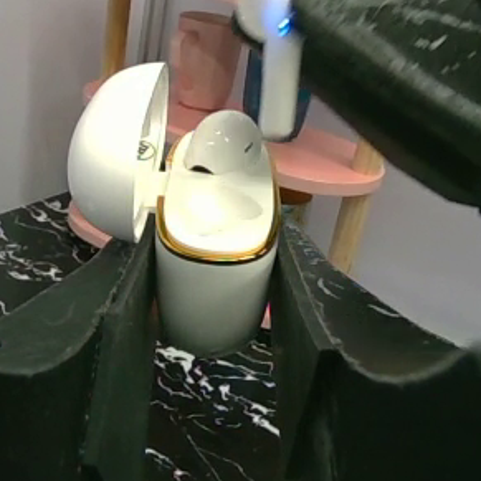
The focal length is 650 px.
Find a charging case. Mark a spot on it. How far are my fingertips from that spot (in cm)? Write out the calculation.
Where the fingertips would meet: at (212, 232), depth ≈ 14.9 cm
Charging case: at (215, 217), depth ≈ 11.5 cm
Forward = object depth − fingertip depth = 11.5 − 14.9 = -3.4 cm
Right of the fingertips ≈ 0.1 cm
Down from the fingertips ≈ -0.7 cm
Total distance = √(forward² + right² + down²) = √((-3.4)² + 0.1² + (-0.7)²) = 3.5 cm
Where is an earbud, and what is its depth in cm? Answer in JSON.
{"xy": [263, 0], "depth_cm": 10.6}
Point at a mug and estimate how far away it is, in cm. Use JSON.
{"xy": [205, 47], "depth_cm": 76.6}
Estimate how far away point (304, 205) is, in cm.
72.2
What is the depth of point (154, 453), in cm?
53.4
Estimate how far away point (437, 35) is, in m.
0.107
